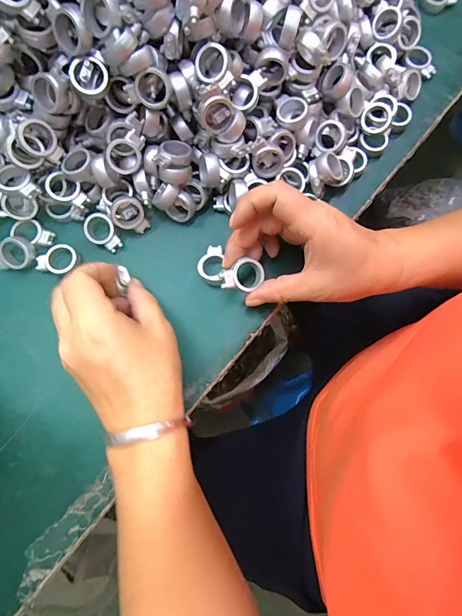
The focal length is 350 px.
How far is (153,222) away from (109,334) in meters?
0.133

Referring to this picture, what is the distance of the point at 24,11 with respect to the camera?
0.228 metres

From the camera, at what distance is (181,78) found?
0.842 ft

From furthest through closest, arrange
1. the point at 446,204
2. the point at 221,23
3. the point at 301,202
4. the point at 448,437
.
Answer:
the point at 446,204, the point at 221,23, the point at 301,202, the point at 448,437

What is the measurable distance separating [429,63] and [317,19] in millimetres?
132

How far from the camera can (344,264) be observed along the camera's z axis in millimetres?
234

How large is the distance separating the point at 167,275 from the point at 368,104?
229 mm

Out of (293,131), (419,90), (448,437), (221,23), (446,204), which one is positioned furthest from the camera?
(446,204)

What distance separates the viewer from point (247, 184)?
28.8 centimetres

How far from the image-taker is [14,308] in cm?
29.9

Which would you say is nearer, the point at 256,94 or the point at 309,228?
the point at 309,228

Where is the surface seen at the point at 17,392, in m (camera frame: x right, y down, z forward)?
(-0.166, 0.066, 0.286)

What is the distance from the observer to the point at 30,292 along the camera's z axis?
0.300 m

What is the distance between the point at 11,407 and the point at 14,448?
1.19 inches

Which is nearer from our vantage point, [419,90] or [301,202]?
[301,202]

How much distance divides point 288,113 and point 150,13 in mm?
123

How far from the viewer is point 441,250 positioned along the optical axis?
0.845 ft

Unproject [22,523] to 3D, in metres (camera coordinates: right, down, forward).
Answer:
(-0.150, 0.155, 0.268)

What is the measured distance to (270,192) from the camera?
8.81 inches

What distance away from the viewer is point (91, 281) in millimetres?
227

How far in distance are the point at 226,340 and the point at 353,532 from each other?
15.3cm

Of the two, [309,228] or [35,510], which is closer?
[309,228]

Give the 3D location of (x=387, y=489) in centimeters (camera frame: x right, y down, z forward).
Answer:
(8.5, 9.8, 19.3)
